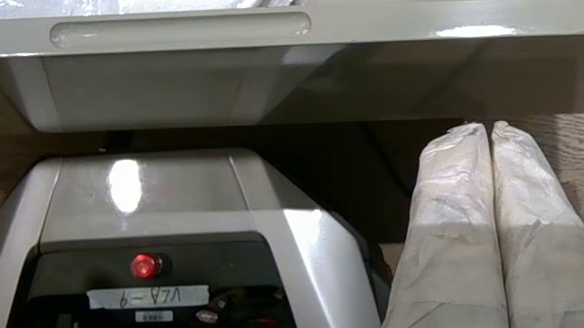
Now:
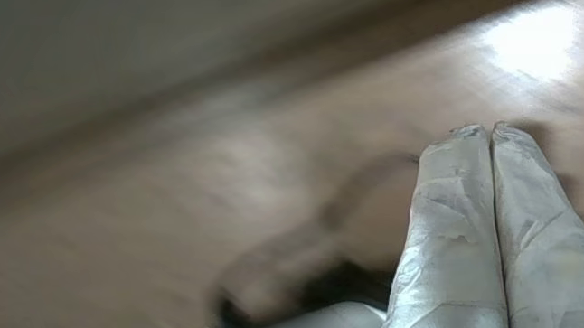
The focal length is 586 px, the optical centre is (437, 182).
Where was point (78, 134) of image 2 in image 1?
out of view
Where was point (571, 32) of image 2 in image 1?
hidden
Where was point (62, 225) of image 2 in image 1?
out of view
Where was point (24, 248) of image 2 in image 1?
out of view
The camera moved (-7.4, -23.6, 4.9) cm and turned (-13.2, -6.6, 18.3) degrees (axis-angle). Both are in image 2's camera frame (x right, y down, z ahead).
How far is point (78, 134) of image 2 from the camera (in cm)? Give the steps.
In image 1: out of view, so can't triangulate
Depth by eye ≈ 83.0 cm
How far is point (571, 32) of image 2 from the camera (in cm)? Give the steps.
In image 1: hidden, so can't triangulate
Depth by eye ≈ 71.9 cm
